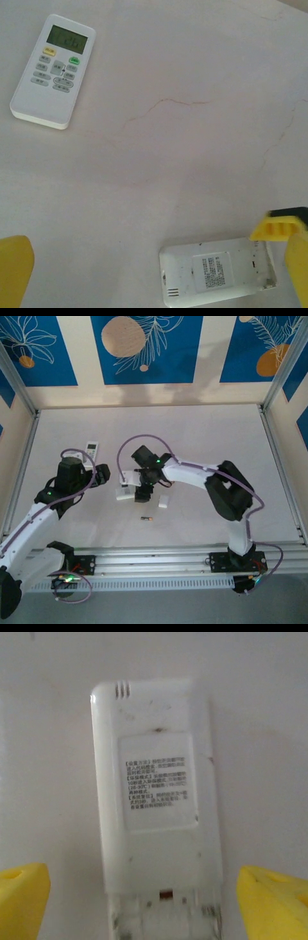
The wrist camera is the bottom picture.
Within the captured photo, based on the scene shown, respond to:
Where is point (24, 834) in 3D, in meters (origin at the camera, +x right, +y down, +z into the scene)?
(-0.064, 0.024, 0.121)

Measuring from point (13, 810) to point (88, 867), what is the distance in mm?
47

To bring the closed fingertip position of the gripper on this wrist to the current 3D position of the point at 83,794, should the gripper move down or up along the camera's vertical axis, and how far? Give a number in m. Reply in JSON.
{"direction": "up", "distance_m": 0.029}

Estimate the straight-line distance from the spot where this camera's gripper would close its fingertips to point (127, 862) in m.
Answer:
0.018

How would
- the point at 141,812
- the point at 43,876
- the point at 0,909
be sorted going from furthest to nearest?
1. the point at 141,812
2. the point at 43,876
3. the point at 0,909

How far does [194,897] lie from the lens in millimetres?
116

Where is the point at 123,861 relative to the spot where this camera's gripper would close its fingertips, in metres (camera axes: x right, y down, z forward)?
(-0.009, -0.001, 0.016)

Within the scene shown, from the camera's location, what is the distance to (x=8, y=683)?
0.120 metres

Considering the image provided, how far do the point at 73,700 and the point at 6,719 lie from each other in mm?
35

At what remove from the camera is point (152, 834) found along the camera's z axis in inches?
4.35

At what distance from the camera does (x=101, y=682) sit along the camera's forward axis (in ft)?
0.413

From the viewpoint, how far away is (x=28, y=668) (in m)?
0.122

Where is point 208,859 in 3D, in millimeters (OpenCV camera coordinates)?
(25, 33, 116)

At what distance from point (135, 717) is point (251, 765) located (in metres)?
0.067

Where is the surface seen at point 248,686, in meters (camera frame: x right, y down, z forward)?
(0.050, -0.053, 0.135)

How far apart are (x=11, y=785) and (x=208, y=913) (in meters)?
0.113

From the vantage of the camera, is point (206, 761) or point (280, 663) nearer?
point (206, 761)

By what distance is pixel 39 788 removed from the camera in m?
0.122

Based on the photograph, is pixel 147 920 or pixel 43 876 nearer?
pixel 43 876

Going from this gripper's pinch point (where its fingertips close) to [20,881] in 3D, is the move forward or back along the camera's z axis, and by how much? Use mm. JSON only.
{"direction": "back", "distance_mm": 21}

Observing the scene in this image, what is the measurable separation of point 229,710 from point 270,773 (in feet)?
0.130

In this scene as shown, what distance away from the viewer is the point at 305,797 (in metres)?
0.139

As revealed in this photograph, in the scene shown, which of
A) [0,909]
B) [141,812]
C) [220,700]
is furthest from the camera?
[220,700]

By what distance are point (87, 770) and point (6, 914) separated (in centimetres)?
7.4

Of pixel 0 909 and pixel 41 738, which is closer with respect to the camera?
pixel 0 909

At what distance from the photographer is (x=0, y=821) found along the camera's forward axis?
119 millimetres

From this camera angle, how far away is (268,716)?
0.137 meters
